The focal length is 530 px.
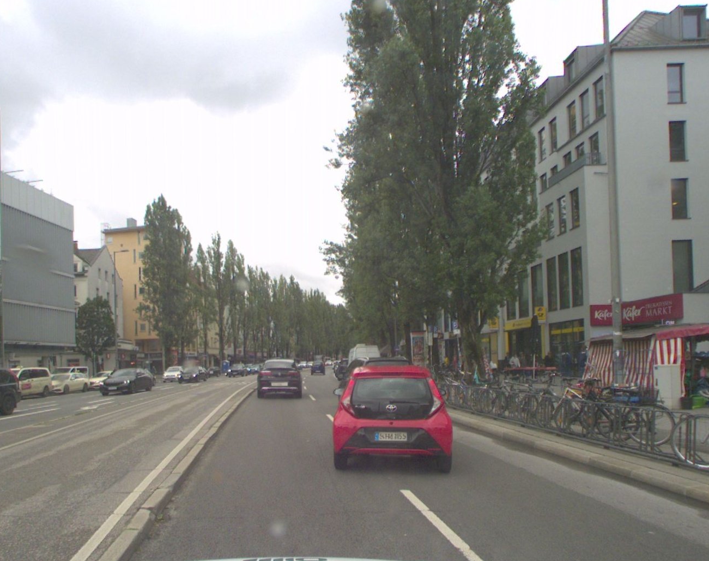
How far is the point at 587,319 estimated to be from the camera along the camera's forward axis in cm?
3380

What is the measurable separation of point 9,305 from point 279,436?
4861 cm

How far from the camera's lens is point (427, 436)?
273 inches

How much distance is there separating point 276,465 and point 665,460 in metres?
5.29

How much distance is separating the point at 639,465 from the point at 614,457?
50 centimetres

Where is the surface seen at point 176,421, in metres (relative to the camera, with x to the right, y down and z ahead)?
(-4.35, 3.34, 12.00)

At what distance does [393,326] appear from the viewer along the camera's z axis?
53014mm

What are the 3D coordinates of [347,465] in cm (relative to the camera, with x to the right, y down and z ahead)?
(-13, 257, 722)

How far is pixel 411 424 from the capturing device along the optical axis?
695 cm

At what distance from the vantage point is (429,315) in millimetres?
32935

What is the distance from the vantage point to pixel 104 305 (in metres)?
67.3

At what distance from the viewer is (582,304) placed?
34539 millimetres

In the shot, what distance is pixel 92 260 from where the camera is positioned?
7406 centimetres

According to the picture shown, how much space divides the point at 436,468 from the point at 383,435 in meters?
1.05

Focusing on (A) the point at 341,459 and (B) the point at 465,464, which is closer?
(A) the point at 341,459

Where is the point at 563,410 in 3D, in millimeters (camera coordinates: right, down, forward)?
(3702, 2372, 10021)

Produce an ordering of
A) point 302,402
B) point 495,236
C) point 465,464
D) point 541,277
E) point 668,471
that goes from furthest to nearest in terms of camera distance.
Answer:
point 541,277 → point 495,236 → point 302,402 → point 465,464 → point 668,471

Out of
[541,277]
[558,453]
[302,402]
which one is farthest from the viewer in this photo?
[541,277]

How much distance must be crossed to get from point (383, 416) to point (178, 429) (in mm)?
5482

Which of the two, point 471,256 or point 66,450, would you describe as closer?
point 66,450

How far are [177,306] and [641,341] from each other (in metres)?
63.3

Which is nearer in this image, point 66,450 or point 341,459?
point 341,459

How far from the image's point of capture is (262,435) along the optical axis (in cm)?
1041
